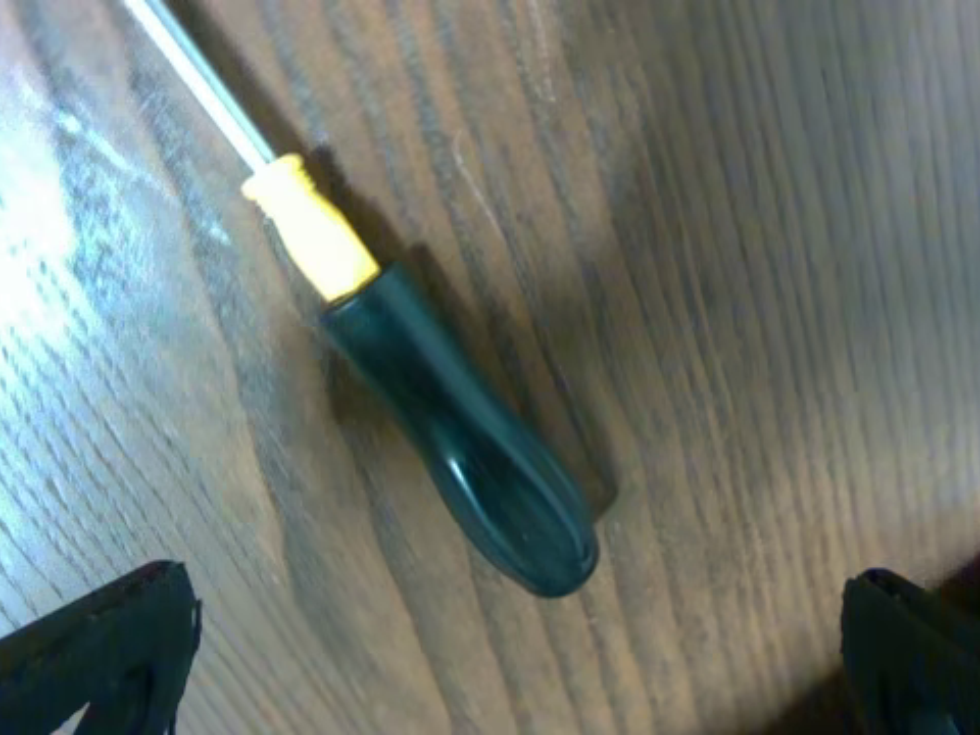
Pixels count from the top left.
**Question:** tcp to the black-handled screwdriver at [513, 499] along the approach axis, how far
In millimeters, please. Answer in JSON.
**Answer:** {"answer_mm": 31}

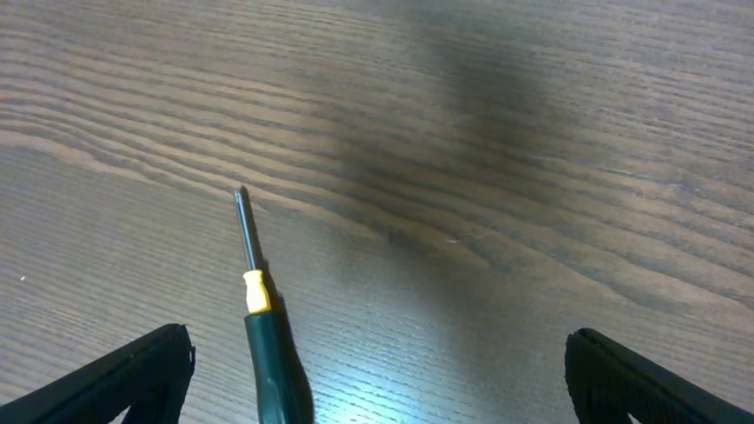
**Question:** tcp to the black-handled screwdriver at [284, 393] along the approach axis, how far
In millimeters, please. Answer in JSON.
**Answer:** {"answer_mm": 64}

